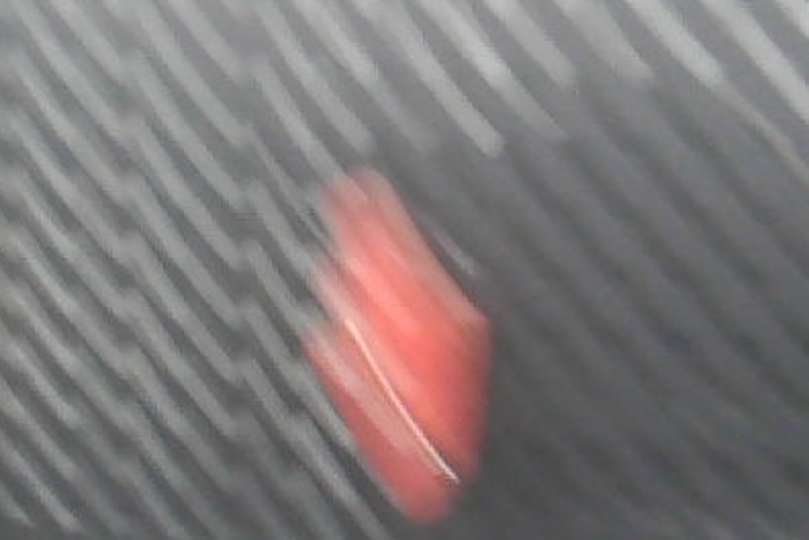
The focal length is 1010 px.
[INFO] length of the small all-red plastic toggle switch: 8.4 cm.
[INFO] the small all-red plastic toggle switch breadth: 4.9 cm.
